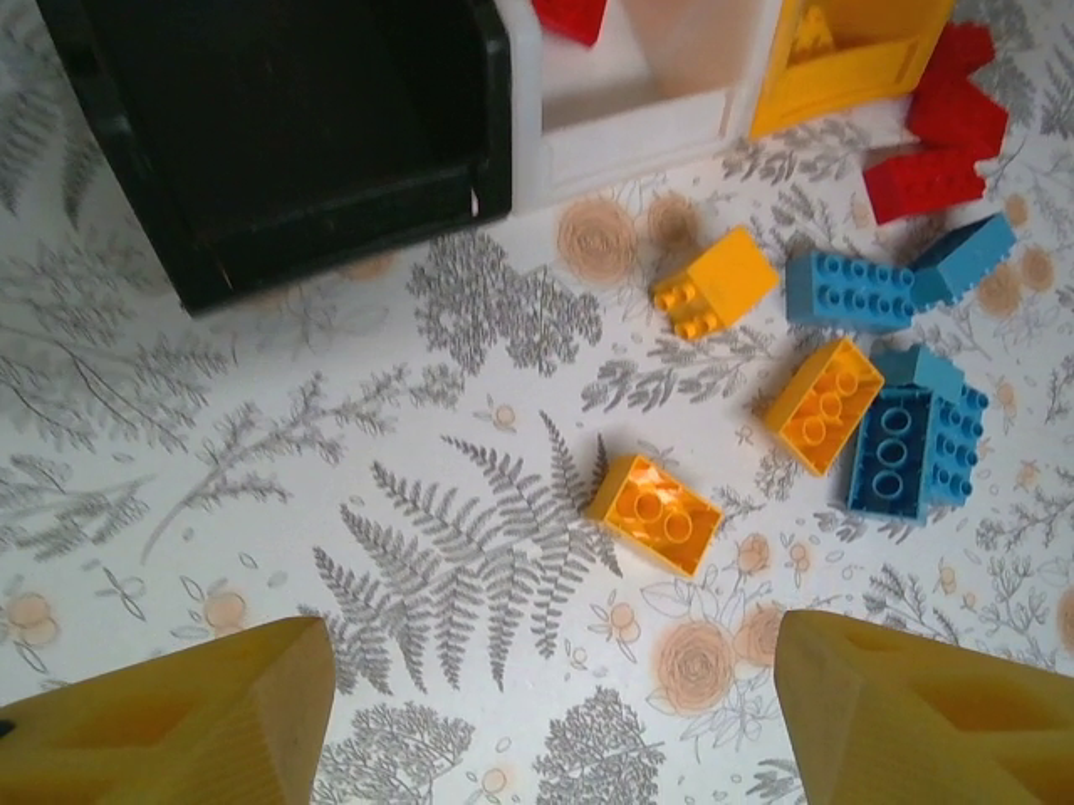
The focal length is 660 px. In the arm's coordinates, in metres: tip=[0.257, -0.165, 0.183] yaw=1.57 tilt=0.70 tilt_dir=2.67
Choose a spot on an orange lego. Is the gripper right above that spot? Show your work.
Orange lego: at (640, 502)
Spot straight below the gripper: (393, 562)
Error right in the image ≈ 0.098 m
Error up in the image ≈ 0.021 m
Image right, in the arm's axes = (cos(yaw), sin(yaw)) = (cos(1.57), sin(1.57)) = (0.001, 1.000)
Image up, in the arm's axes = (-sin(yaw), cos(yaw)) = (-1.000, 0.001)
Move = error right × image right + error up × image up = 0.098 × (0.001, 1.000) + 0.021 × (-1.000, 0.001) = (-0.021, 0.098) m
New position = tip + move = (0.257, -0.165) + (-0.021, 0.098) = (0.236, -0.067) m
Length of the move = √((-0.021)² + 0.098²) = 0.100 m
Lined up (within 0.02 m)? 0.100 ≥ 0.02, so no
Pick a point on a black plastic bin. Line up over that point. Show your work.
Black plastic bin: at (286, 138)
Spot straight below the gripper: (393, 562)
Error right in the image ≈ -0.046 m
Error up in the image ≈ 0.162 m
Image right, in the arm's axes = (cos(yaw), sin(yaw)) = (cos(1.57), sin(1.57)) = (0.001, 1.000)
Image up, in the arm's axes = (-sin(yaw), cos(yaw)) = (-1.000, 0.001)
Move = error right × image right + error up × image up = -0.046 × (0.001, 1.000) + 0.162 × (-1.000, 0.001) = (-0.162, -0.046) m
New position = tip + move = (0.257, -0.165) + (-0.162, -0.046) = (0.095, -0.211) m
Length of the move = √((-0.162)² + (-0.046)²) = 0.168 m
Lined up before the move (within 0.02 m)? 0.168 ≥ 0.02, so no
